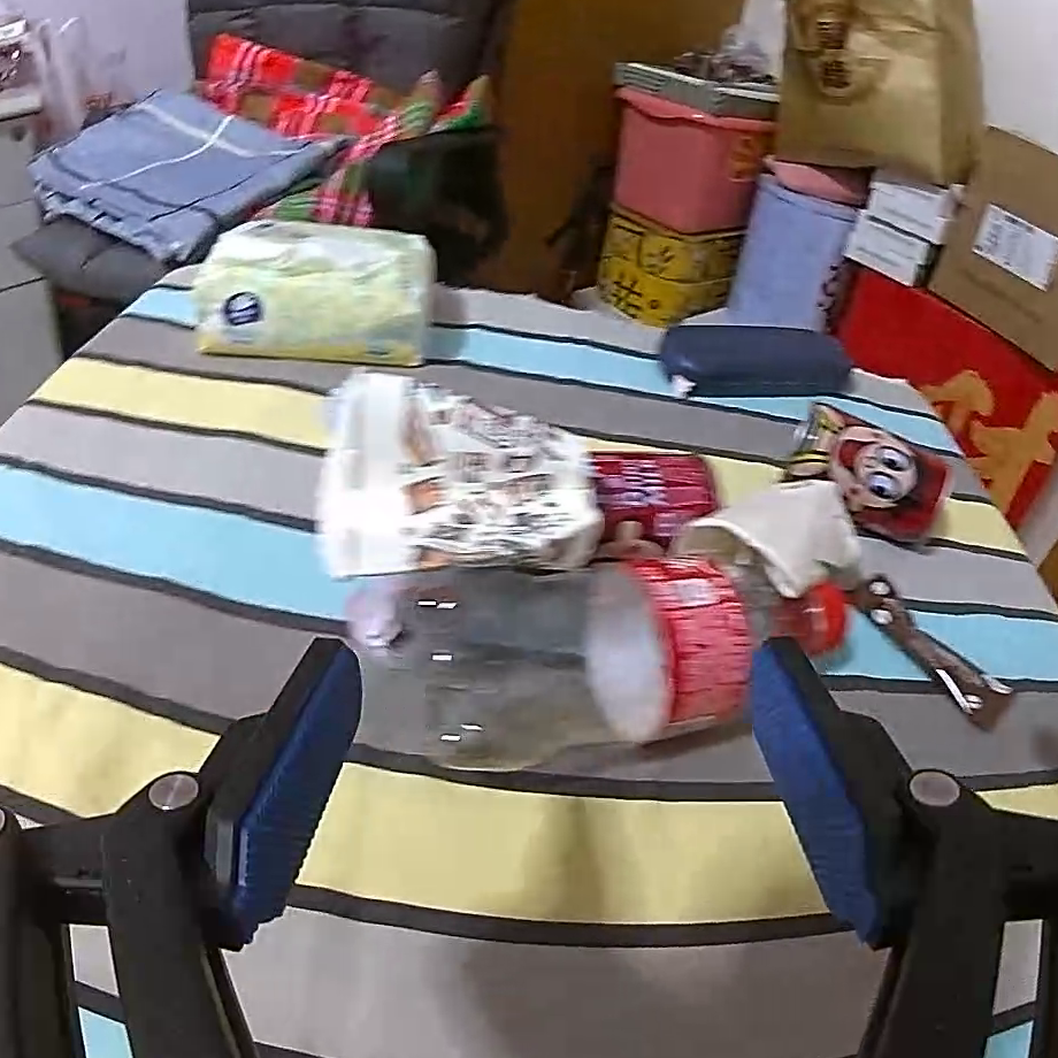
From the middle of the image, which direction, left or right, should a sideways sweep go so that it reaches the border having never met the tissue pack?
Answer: right
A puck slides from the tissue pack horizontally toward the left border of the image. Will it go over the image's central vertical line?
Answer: no
